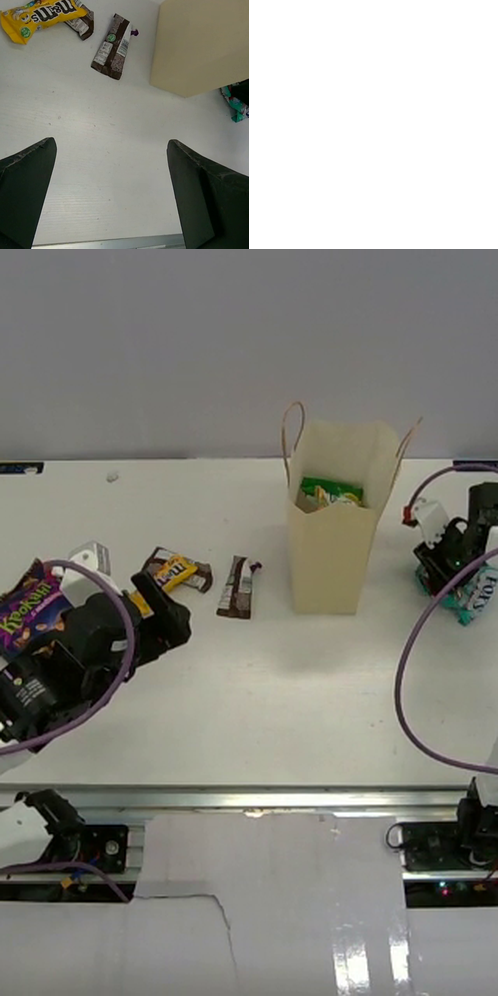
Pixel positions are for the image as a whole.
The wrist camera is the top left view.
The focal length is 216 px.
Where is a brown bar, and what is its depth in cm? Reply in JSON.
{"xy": [114, 46], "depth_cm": 41.3}
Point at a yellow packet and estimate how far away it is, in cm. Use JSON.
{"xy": [43, 14], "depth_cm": 33.5}
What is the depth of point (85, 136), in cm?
38.8
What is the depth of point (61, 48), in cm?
38.3
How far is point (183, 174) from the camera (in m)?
0.112
